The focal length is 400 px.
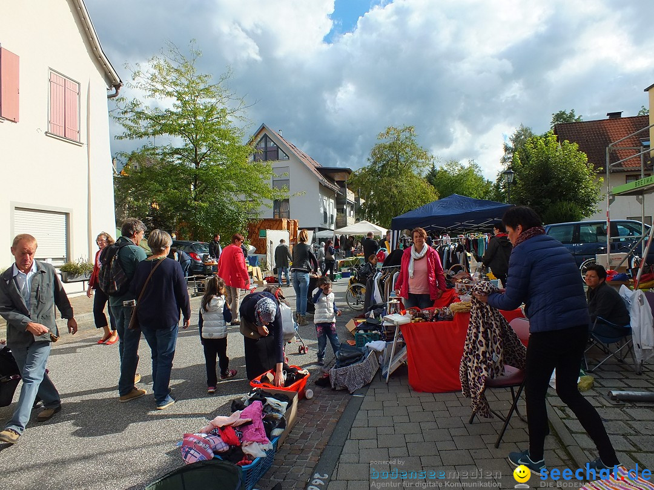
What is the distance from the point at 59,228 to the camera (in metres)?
11.8

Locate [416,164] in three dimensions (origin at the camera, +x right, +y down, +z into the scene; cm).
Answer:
(724, -646, 3203)

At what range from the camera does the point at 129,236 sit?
15.0ft

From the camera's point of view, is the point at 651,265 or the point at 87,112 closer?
the point at 651,265

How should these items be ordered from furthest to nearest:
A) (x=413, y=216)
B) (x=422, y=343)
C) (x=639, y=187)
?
(x=413, y=216) → (x=639, y=187) → (x=422, y=343)

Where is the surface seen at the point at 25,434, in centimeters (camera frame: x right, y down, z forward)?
(-281, 176, 370)

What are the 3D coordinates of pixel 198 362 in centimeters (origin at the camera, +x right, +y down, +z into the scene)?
(-190, 174, 586)

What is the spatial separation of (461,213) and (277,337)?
5741mm

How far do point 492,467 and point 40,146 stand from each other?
42.9ft

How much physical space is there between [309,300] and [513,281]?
644cm

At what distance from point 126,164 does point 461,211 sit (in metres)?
16.8

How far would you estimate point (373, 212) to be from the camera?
32.6m

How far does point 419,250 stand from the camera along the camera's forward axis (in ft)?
19.8

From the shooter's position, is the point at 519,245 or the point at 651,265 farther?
the point at 651,265

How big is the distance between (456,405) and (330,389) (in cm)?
146

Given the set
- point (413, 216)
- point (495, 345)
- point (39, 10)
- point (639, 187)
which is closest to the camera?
point (495, 345)

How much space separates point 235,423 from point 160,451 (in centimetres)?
90

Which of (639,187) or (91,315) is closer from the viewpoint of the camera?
(639,187)

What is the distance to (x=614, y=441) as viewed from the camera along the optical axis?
3205mm

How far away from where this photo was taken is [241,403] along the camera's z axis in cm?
351

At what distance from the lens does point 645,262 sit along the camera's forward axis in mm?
6277

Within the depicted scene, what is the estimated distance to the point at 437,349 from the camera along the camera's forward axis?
179 inches

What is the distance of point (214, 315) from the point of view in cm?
472
